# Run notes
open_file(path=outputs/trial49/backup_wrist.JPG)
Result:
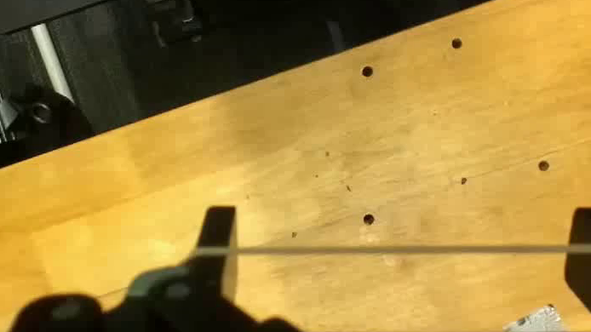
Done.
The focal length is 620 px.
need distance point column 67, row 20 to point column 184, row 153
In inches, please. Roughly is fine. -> About 37 in.
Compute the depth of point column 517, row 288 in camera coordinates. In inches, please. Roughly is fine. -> About 22 in.
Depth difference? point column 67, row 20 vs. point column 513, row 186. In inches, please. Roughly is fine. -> About 32 in.
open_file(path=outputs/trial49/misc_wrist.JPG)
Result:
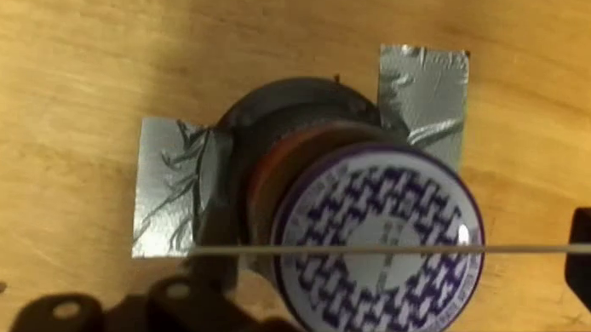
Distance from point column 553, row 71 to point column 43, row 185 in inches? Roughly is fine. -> About 11 in.
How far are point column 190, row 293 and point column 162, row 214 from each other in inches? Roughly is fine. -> About 8 in.
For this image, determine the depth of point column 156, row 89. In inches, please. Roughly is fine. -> About 12 in.
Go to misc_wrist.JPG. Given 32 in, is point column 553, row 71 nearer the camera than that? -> Yes.
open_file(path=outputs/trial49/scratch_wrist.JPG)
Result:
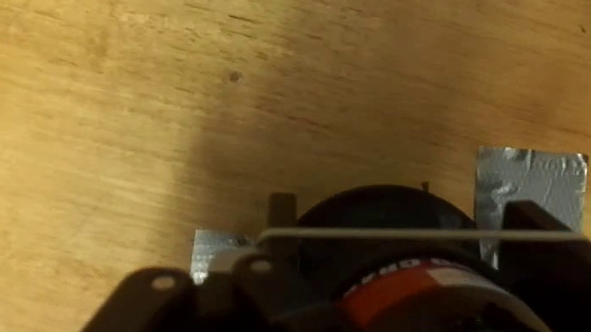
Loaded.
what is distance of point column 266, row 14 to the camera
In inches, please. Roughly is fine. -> About 10 in.
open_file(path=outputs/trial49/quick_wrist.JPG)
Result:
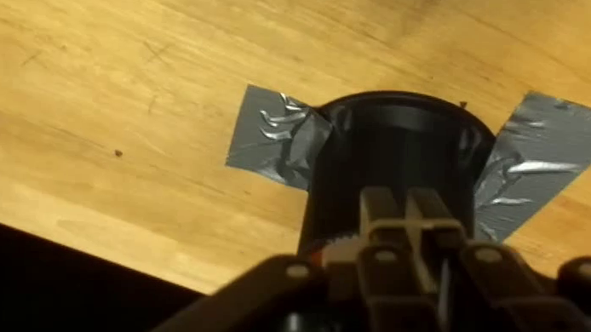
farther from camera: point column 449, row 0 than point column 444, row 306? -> Yes.
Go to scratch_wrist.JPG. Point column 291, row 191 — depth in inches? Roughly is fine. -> About 10 in.
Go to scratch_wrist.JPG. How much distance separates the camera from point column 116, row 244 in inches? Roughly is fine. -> About 10 in.
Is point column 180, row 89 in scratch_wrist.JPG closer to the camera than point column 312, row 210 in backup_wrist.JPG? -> Yes.
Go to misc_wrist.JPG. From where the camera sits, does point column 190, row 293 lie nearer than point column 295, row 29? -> Yes.
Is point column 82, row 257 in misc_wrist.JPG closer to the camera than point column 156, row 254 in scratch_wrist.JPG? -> No.
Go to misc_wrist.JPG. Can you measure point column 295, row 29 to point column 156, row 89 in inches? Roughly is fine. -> About 3 in.
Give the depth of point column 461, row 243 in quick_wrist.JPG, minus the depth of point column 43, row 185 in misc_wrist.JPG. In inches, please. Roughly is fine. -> -6 in.
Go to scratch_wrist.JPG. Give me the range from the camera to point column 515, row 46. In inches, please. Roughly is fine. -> About 10 in.
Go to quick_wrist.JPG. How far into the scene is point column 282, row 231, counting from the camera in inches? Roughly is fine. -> About 16 in.
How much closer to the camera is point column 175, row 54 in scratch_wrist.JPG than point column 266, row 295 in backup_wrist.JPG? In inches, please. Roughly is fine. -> 13 in.
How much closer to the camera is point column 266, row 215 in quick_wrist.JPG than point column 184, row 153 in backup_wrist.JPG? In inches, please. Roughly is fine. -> 7 in.
